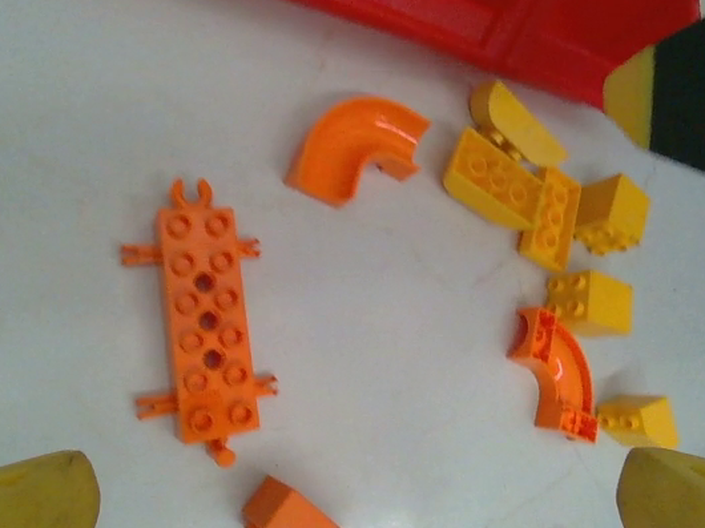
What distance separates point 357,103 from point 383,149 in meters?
0.027

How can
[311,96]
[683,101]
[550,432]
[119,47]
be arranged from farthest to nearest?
1. [550,432]
2. [311,96]
3. [119,47]
4. [683,101]

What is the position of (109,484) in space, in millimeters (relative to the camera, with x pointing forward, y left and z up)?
(202, 96, -88)

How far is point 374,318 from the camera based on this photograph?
0.892 feet

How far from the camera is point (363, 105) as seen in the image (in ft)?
0.892

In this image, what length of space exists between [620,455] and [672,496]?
11.97 inches

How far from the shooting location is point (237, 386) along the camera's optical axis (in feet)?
0.692

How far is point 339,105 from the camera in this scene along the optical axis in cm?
26.3

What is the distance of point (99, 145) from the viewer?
225mm

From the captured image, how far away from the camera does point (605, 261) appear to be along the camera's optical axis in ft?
1.201

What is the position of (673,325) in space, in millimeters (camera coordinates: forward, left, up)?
(390, -241, -46)

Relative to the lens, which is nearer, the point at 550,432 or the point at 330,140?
the point at 330,140

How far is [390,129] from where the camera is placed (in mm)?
283

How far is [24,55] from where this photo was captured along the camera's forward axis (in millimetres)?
217

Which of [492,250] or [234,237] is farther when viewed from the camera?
[492,250]

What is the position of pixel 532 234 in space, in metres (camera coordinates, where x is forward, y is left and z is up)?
(0.319, -0.109, 0.018)

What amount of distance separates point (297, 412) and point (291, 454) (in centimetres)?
1.9

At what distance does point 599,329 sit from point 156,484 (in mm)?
259

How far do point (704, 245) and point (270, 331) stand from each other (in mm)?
378

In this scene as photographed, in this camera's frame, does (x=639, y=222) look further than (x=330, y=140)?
Yes

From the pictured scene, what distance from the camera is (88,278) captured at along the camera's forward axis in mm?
213

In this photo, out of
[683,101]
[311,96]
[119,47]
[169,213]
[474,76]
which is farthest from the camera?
[474,76]
